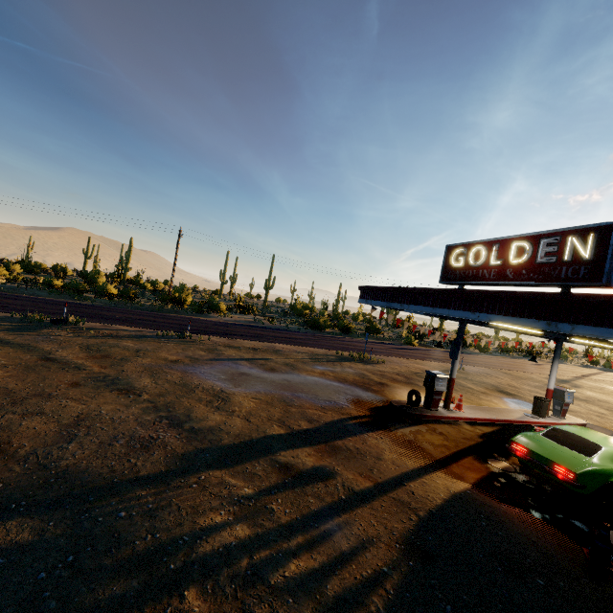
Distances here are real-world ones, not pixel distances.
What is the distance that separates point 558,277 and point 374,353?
1693cm

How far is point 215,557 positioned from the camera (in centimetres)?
429

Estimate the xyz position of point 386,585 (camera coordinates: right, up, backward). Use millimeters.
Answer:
(1138, -3971, -4359)

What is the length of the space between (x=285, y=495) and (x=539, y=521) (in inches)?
216

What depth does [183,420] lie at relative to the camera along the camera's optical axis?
816 cm

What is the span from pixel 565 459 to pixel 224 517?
827 cm

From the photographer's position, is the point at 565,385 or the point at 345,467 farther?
the point at 565,385

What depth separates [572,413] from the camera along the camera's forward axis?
57.9 ft

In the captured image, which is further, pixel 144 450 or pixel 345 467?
pixel 345 467

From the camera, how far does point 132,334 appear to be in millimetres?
16812

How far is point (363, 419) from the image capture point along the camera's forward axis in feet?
35.2

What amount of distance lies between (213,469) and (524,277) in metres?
9.80

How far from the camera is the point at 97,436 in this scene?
679cm

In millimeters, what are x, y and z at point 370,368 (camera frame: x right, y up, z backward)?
(3987, -3867, -19188)

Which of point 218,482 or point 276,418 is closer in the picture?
point 218,482

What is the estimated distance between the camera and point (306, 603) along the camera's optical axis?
3.87m

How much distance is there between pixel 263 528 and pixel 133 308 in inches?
1063

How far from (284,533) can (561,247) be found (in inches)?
376

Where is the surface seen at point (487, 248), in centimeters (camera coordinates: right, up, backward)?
(617, 198, -1048)

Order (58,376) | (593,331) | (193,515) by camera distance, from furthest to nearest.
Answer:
(58,376), (593,331), (193,515)

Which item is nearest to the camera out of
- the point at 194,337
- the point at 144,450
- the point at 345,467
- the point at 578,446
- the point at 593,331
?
the point at 593,331

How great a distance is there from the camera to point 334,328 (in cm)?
3956

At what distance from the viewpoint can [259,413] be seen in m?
9.55
